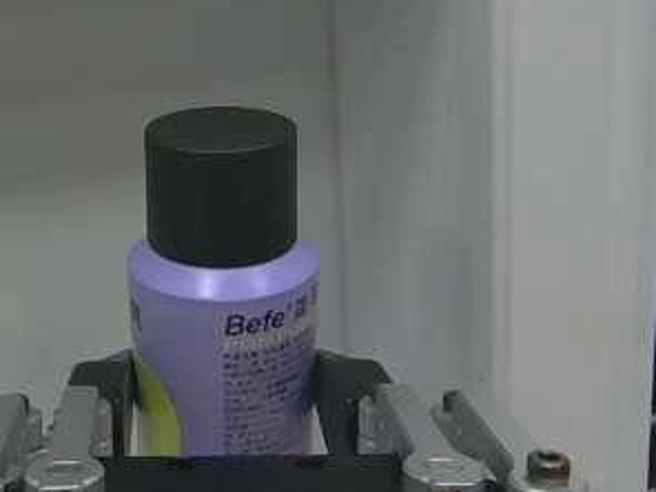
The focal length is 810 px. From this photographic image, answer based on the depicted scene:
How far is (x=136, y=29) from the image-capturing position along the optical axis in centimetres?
25.9

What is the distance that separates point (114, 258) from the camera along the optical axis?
0.280m

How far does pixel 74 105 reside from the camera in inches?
10.14

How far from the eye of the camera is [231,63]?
0.276 metres

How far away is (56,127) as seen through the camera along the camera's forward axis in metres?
0.257

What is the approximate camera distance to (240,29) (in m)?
0.274

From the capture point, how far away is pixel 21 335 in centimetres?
27.5

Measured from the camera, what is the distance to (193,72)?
0.890 feet
